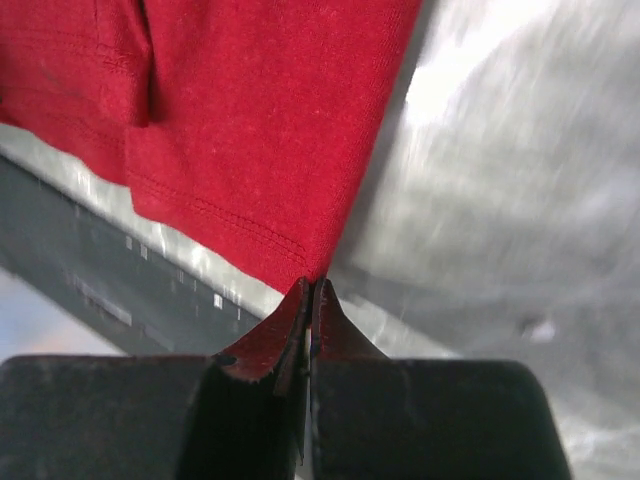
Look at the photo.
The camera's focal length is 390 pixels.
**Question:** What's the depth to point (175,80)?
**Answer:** 14.1 centimeters.

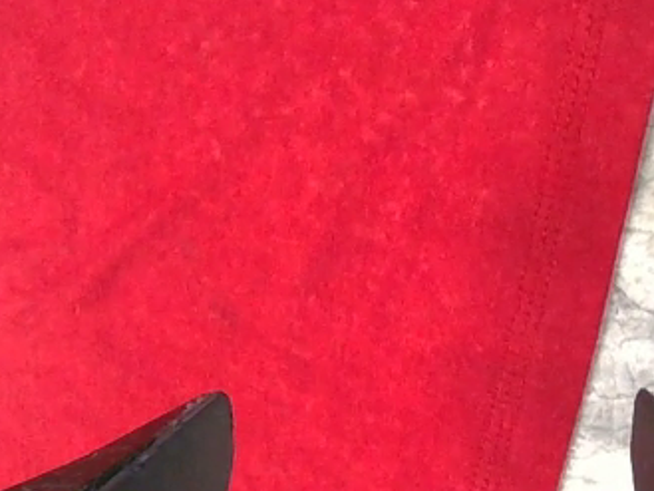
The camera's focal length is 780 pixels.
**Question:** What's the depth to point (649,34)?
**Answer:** 19.3 centimeters.

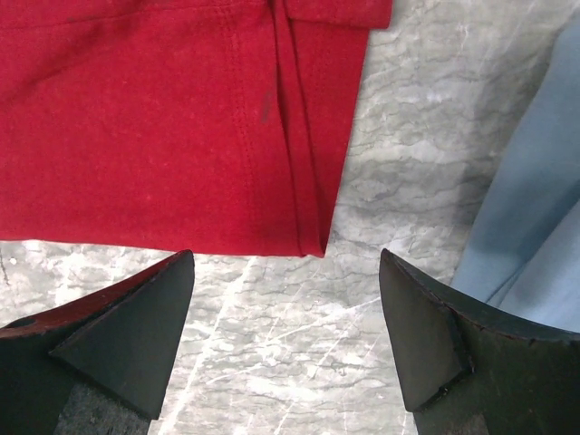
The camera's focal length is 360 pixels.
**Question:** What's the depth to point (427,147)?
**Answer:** 18.1 centimeters.

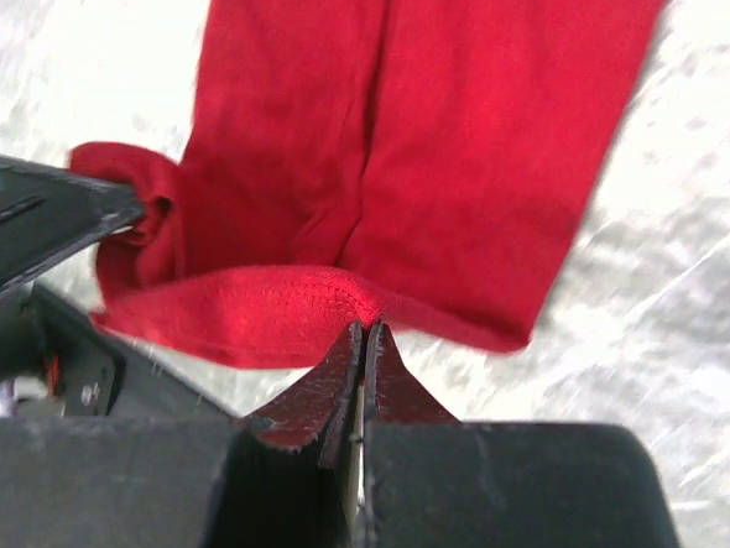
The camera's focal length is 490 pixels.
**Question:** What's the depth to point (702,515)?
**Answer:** 22.7 centimeters.

